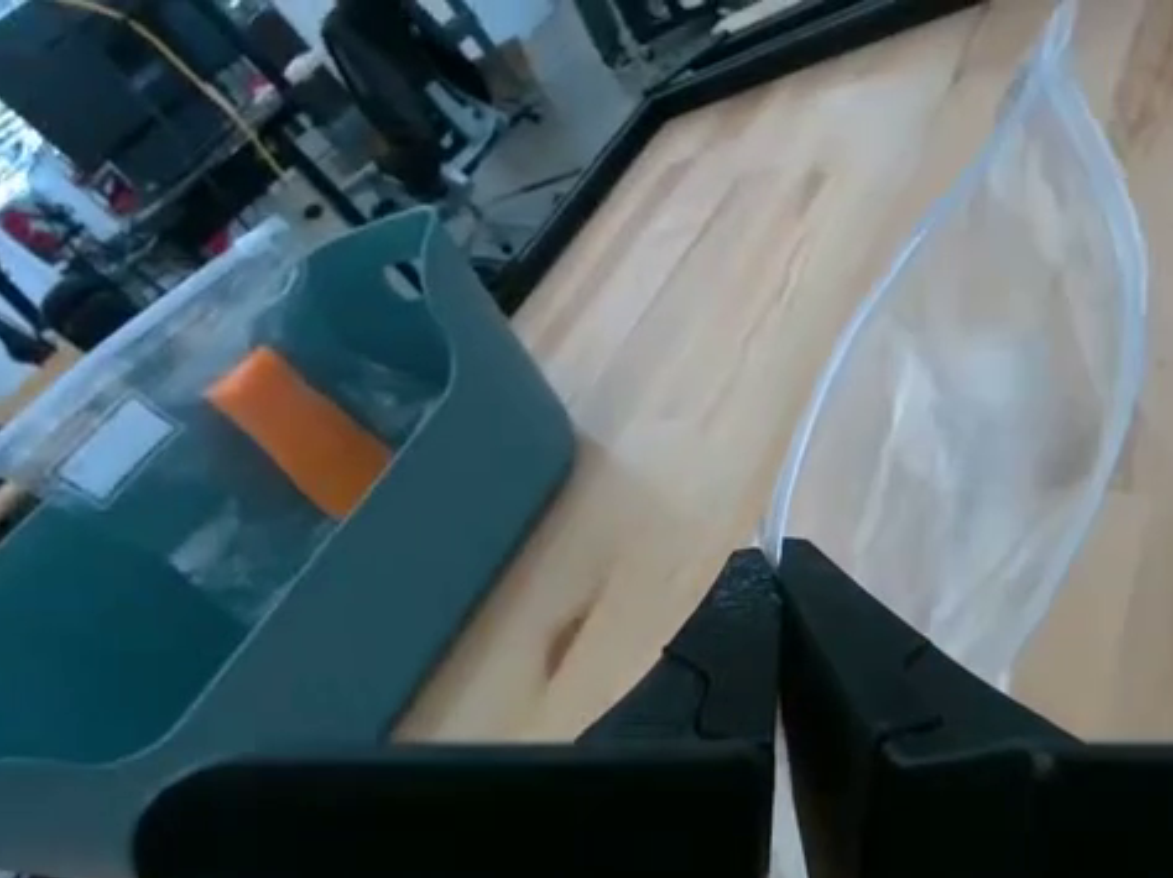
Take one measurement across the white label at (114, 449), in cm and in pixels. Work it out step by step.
Real span ≈ 4.7 cm
Endpoints: (76, 488), (153, 411)
Span in the image = √((153 - 76)² + (488 - 411)²) = 109 px
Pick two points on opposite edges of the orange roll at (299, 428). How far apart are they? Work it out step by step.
Real span ≈ 3.8 cm
Endpoints: (272, 458), (325, 400)
Span in the image = √((325 - 272)² + (458 - 400)²) = 79 px
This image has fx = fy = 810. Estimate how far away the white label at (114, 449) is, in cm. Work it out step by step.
Depth = focal length × real span / span in the image = 810 × 4.7 / 109 = 34.9 cm
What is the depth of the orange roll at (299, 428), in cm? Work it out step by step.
Depth = focal length × real span / span in the image = 810 × 3.8 / 79 = 39.0 cm
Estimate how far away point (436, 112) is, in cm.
304.2
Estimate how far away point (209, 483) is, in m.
0.387
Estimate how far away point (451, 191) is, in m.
3.102
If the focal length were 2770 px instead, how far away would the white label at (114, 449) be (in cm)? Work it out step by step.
Depth = focal length × real span / span in the image = 2770 × 4.7 / 109 = 119.4 cm
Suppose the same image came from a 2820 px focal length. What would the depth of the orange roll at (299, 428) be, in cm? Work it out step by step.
Depth = focal length × real span / span in the image = 2820 × 3.8 / 79 = 135.6 cm
